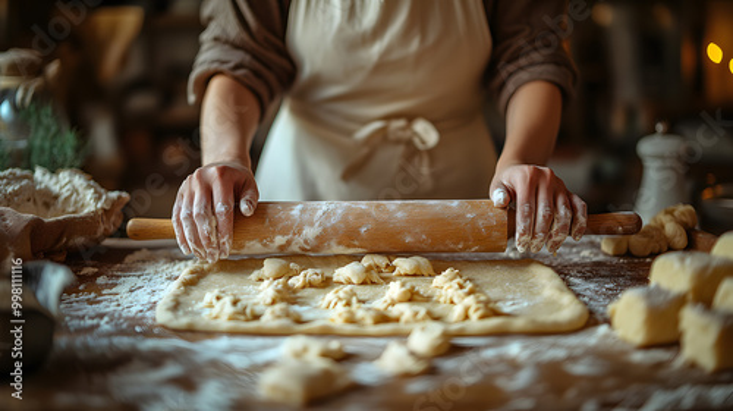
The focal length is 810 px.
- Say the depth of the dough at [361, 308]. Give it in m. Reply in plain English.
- The depth at the dough at [361, 308] is 0.682 metres.
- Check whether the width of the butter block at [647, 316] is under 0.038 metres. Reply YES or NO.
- NO
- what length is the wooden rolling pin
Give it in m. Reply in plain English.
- The maximum extent of the wooden rolling pin is roughly 0.489 metres.
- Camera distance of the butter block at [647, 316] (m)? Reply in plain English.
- The distance from the camera to the butter block at [647, 316] comes out to 0.609 metres.
